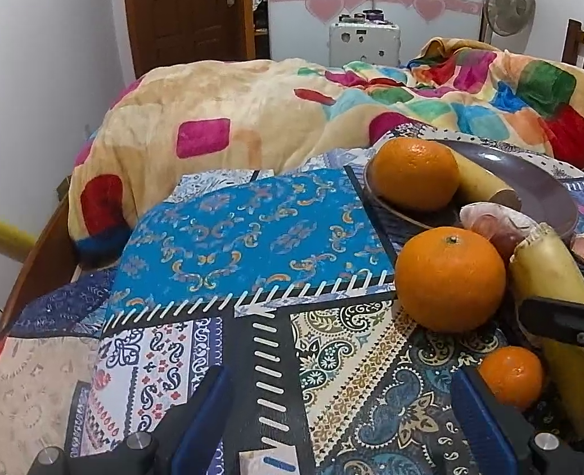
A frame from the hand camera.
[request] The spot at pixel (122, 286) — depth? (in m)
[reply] 0.242 m
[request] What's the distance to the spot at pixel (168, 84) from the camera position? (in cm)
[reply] 64.6 cm
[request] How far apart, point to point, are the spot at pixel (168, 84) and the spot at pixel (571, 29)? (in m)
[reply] 1.776 m
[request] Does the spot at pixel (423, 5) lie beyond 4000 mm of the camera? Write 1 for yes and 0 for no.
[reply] 0
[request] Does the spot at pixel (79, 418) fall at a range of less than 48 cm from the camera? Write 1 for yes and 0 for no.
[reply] 1
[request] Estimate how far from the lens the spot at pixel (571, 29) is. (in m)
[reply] 1.040 m
